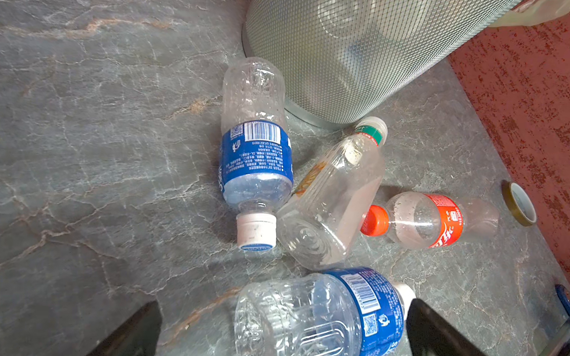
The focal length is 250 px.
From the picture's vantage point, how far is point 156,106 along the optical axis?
0.231 metres

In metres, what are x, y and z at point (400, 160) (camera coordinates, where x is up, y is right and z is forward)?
(0.027, 0.184, 0.399)

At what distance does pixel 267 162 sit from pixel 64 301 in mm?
152

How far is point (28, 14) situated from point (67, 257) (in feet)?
0.647

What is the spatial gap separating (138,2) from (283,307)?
12.51 inches

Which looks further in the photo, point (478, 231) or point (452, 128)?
point (452, 128)

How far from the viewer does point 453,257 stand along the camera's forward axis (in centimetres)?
36.6

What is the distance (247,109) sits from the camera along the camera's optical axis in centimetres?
21.4

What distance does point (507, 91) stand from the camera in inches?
25.51

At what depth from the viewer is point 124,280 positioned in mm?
173

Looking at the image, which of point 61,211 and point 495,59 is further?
point 495,59

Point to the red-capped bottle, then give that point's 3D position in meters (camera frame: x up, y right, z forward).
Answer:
[428, 220], at (-0.043, 0.155, 0.274)

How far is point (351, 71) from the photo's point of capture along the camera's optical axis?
10.13 inches

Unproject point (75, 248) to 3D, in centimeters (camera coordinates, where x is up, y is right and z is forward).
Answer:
(-4.4, -13.9, 16.6)

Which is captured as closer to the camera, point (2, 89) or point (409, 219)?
point (2, 89)

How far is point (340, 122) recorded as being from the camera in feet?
1.066

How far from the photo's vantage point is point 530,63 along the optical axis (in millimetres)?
608

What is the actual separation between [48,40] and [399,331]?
1.181 ft
